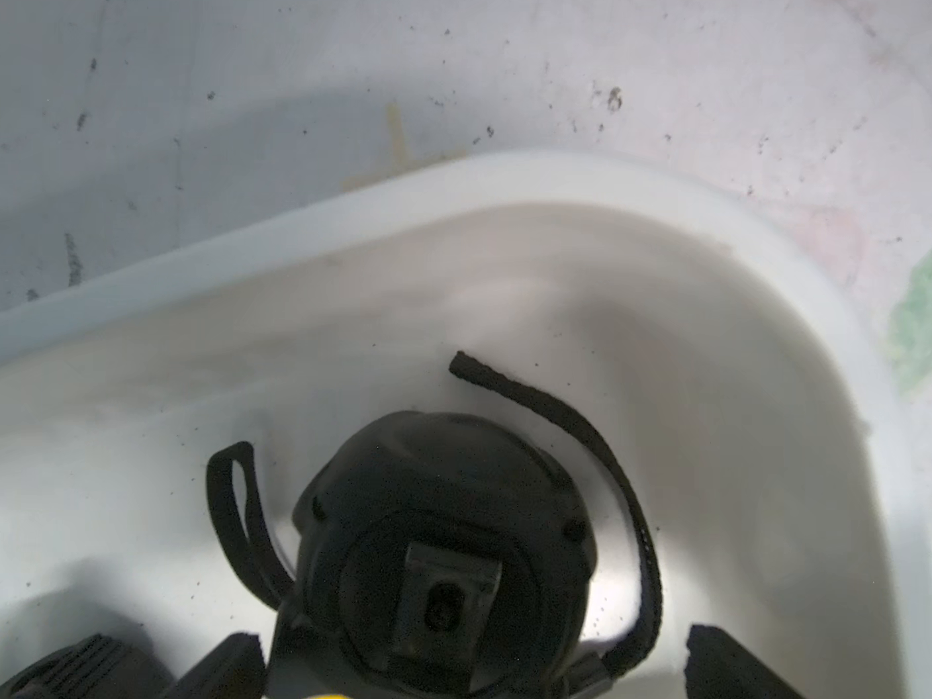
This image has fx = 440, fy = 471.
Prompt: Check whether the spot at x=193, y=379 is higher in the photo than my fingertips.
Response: yes

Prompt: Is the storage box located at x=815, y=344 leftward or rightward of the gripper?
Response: right

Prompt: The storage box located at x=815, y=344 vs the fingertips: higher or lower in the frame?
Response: higher

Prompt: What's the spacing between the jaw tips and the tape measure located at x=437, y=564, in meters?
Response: 0.024

